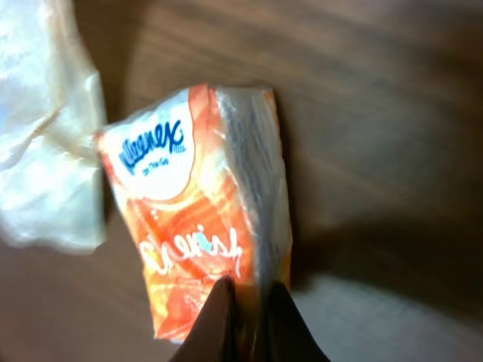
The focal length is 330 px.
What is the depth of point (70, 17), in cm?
12.4
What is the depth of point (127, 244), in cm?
14.7
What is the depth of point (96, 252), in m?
0.161
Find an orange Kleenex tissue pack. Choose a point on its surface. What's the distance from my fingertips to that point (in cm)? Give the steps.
Where the fingertips would meet: pixel (259, 299), depth ≈ 9.5 cm
Orange Kleenex tissue pack: pixel (192, 157), depth ≈ 8.5 cm
Forward = object depth − fingertip depth = 8.5 − 9.5 = -1.0 cm
Right of the fingertips ≈ -1.7 cm
Down from the fingertips ≈ -4.1 cm
Distance = √(forward² + right² + down²) = √((-1.0)² + (-1.7)² + (-4.1)²) = 4.5 cm
